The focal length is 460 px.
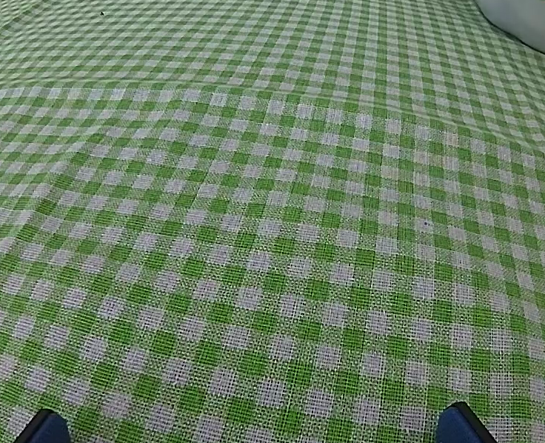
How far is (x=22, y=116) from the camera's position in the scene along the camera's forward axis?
0.210 meters

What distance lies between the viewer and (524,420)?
0.109 m

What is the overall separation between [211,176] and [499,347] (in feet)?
0.393

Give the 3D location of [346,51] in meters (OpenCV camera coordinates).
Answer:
(0.044, -0.102, 0.258)

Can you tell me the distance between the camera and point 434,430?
0.108 m

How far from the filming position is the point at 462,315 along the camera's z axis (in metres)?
0.134

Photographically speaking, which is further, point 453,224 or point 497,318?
point 453,224

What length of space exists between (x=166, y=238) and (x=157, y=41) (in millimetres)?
169

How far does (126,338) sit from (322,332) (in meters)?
0.057

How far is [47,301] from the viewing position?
13.3 cm

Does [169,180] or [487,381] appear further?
[169,180]

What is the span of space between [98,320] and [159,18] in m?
0.242

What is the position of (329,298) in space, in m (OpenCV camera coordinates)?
(0.017, 0.023, 0.137)

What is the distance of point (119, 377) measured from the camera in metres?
0.117

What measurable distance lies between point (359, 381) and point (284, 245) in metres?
0.053

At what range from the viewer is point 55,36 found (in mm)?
284

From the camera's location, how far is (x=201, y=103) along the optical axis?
21.1 centimetres

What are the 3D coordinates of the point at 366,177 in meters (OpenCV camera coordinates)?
(0.037, -0.018, 0.177)

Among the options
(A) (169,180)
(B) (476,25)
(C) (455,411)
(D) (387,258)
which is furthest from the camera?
(B) (476,25)

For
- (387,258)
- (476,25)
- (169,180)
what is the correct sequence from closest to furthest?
(387,258) → (169,180) → (476,25)

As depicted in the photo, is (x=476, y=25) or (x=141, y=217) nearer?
(x=141, y=217)

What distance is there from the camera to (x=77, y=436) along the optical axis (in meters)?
0.104

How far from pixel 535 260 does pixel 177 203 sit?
13.6 centimetres
